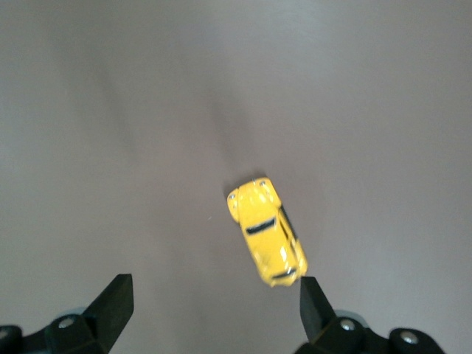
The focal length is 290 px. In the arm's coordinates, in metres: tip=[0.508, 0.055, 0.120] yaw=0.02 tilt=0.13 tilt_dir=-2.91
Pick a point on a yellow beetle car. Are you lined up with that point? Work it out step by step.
Yellow beetle car: pixel (254, 204)
Going straight down, the gripper lands at: (238, 227)
Offset right in the image ≈ 0.015 m
Offset up in the image ≈ 0.023 m
Image right, in the arm's axes = (cos(yaw), sin(yaw)) = (cos(0.02), sin(0.02)) = (1.000, 0.020)
Image up, in the arm's axes = (-sin(yaw), cos(yaw)) = (-0.020, 1.000)
Move = offset right * image right + offset up * image up = 0.015 * (1.000, 0.020) + 0.023 * (-0.020, 1.000) = (0.015, 0.023) m
New position = tip + move = (0.508, 0.055) + (0.015, 0.023) = (0.523, 0.078) m
Distance to move = sqrt(0.015^2 + 0.023^2) = 0.027 m
Lined up (within 0.02 m)? 0.027 >= 0.02, so no
